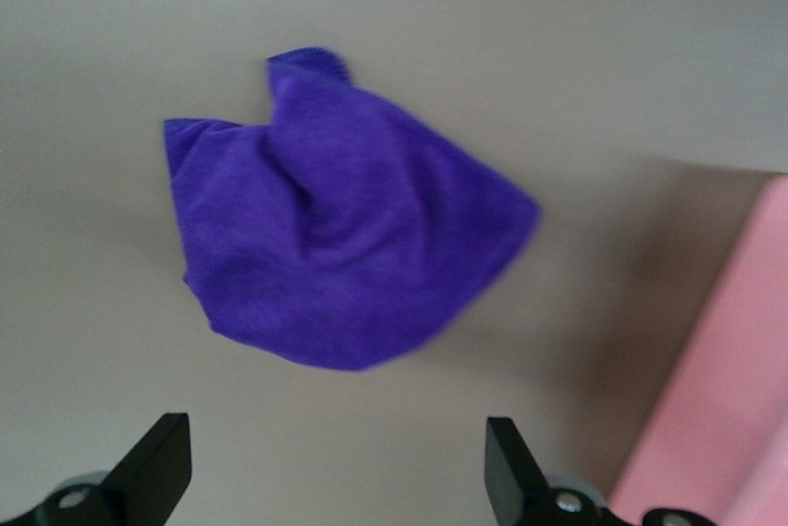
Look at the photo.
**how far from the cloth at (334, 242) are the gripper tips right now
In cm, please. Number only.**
13.8

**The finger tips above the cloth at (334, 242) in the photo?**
no

